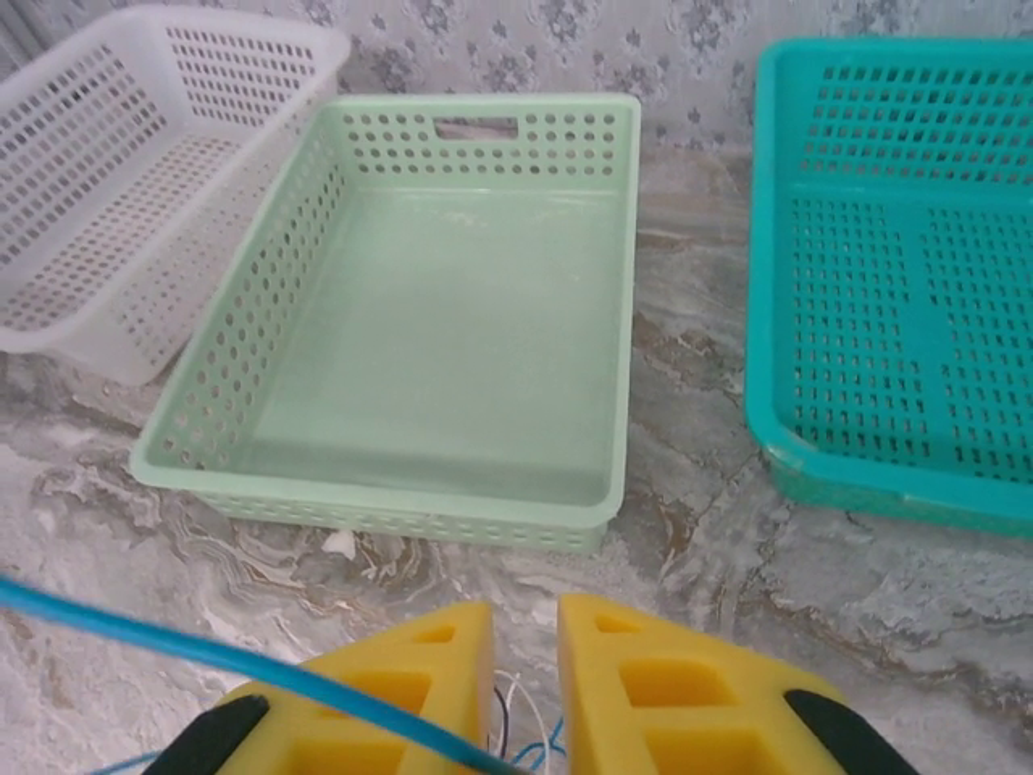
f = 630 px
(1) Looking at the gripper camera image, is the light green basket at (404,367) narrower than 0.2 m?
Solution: no
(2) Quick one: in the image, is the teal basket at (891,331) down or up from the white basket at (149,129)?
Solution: down
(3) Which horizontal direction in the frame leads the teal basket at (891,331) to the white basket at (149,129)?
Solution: left
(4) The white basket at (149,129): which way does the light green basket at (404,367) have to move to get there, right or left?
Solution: left
